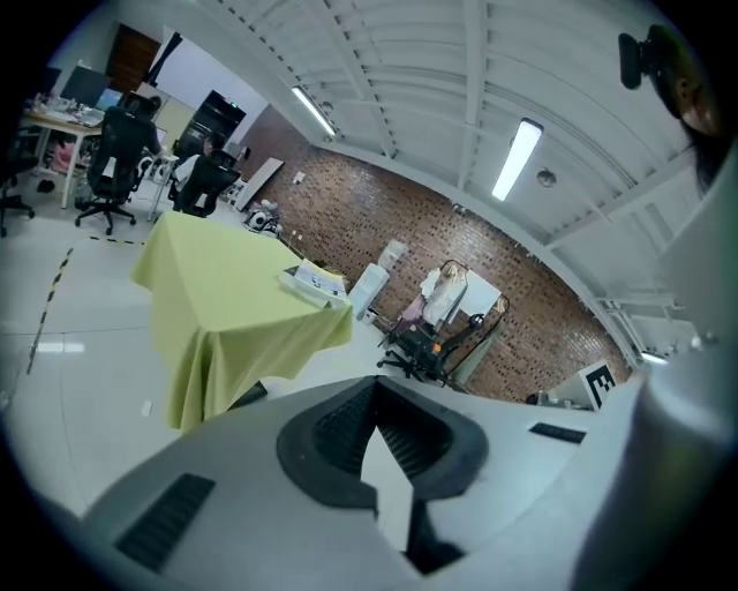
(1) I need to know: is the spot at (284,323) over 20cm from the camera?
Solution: yes
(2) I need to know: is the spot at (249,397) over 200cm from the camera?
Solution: no
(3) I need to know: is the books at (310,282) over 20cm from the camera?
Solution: yes
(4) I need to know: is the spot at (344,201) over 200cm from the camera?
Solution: yes
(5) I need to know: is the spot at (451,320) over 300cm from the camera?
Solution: no
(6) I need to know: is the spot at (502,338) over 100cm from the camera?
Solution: yes
